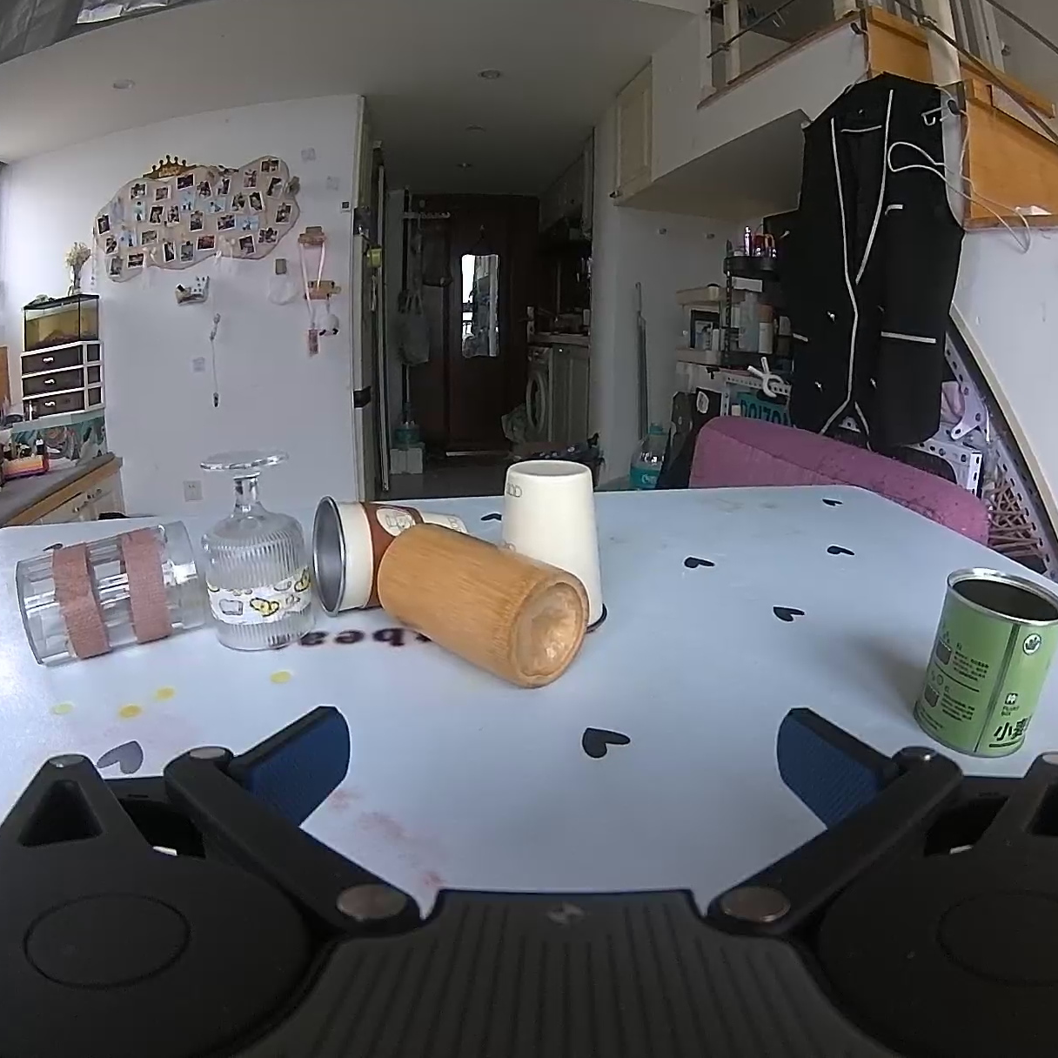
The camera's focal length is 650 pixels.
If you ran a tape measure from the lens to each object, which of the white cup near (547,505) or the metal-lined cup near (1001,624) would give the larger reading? the white cup
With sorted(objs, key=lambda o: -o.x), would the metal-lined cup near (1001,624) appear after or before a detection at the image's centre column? before
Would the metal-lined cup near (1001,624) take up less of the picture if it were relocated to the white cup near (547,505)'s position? yes
